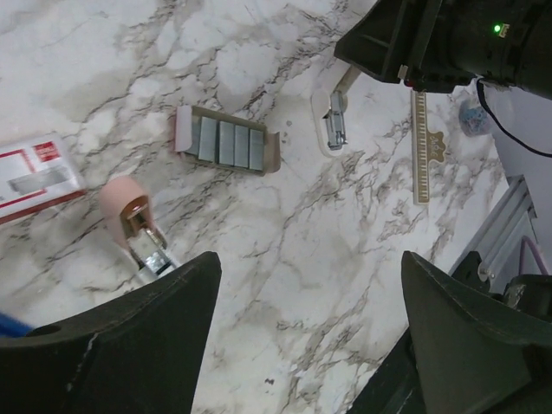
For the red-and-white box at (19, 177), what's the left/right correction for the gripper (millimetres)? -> I'd say 165 millimetres left.
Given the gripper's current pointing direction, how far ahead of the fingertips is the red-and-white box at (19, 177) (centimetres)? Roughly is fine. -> Approx. 7 centimetres.
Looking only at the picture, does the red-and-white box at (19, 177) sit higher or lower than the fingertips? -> In the picture, the red-and-white box at (19, 177) appears higher than the fingertips.
